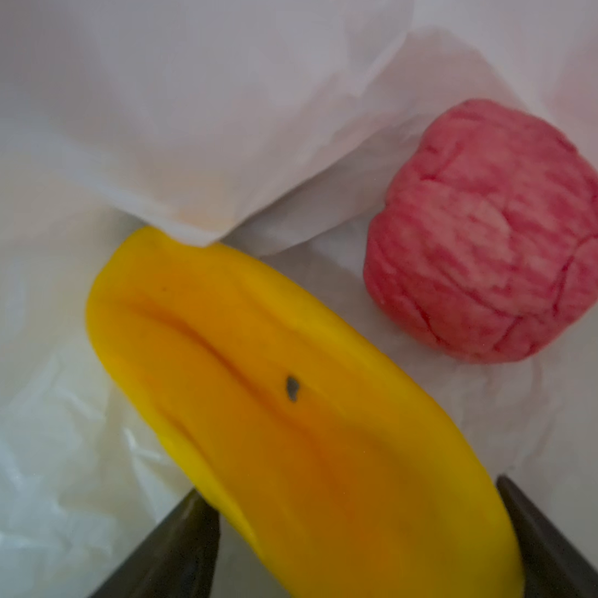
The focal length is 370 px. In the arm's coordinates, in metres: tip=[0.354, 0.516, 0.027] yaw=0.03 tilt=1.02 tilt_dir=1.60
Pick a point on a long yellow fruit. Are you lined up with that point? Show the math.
Long yellow fruit: pixel (293, 396)
Spot straight below the gripper: (356, 494)
Error right in the picture: about -0.015 m
Error up in the picture: about 0.016 m
Picture right, in the arm's axes = (cos(yaw), sin(yaw)) = (cos(0.03), sin(0.03)) = (1.000, 0.030)
Picture up, in the arm's axes = (-sin(yaw), cos(yaw)) = (-0.030, 1.000)
Move = error right * picture right + error up * picture up = -0.015 * (1.000, 0.030) + 0.016 * (-0.030, 1.000) = (-0.015, 0.016) m
New position = tip + move = (0.354, 0.516) + (-0.015, 0.016) = (0.339, 0.532) m
Length of the move = sqrt((-0.015)^2 + 0.016^2) = 0.022 m
Lined up (within 0.02 m)? 0.022 >= 0.02, so no
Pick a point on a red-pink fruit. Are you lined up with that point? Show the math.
Red-pink fruit: pixel (493, 230)
Spot straight below the gripper: (356, 494)
Error right in the picture: about 0.034 m
Error up in the picture: about 0.051 m
Picture right, in the arm's axes = (cos(yaw), sin(yaw)) = (cos(0.03), sin(0.03)) = (1.000, 0.030)
Picture up, in the arm's axes = (-sin(yaw), cos(yaw)) = (-0.030, 1.000)
Move = error right * picture right + error up * picture up = 0.034 * (1.000, 0.030) + 0.051 * (-0.030, 1.000) = (0.032, 0.052) m
New position = tip + move = (0.354, 0.516) + (0.032, 0.052) = (0.386, 0.568) m
Length of the move = sqrt(0.032^2 + 0.052^2) = 0.061 m
Lined up (within 0.02 m)? 0.061 >= 0.02, so no
